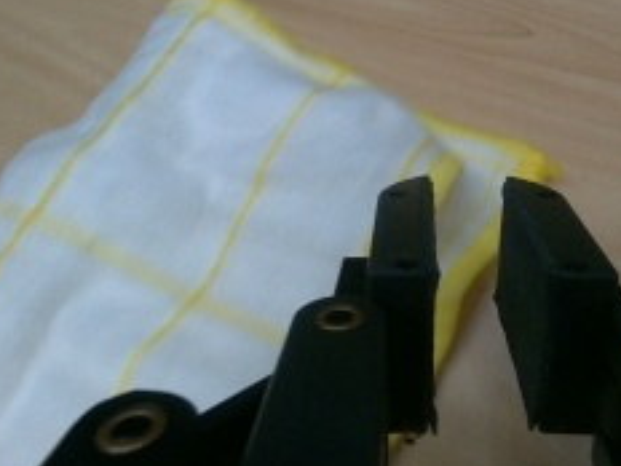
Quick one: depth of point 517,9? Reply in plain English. Looking through the camera, point 517,9 is about 7.6 inches away.
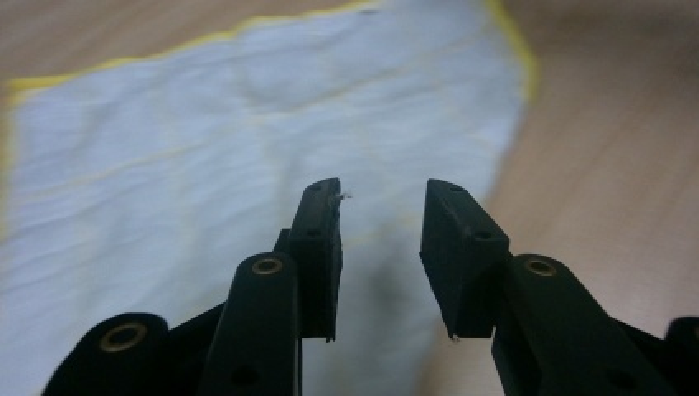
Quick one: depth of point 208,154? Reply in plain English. Looking through the camera, point 208,154 is about 7.3 inches away.
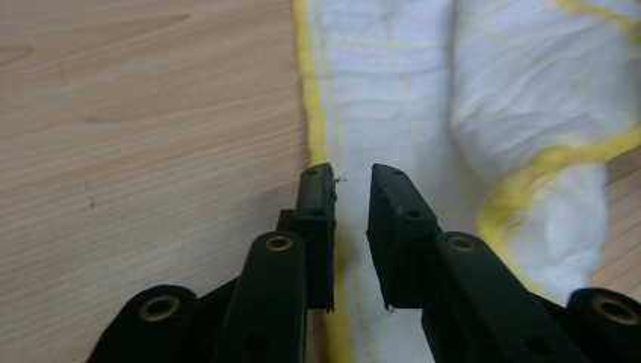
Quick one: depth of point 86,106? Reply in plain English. Looking through the camera, point 86,106 is about 5.5 inches away.
